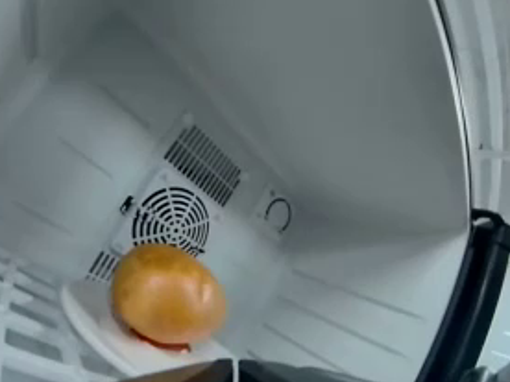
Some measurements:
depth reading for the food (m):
0.149
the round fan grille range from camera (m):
0.262
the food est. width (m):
0.069
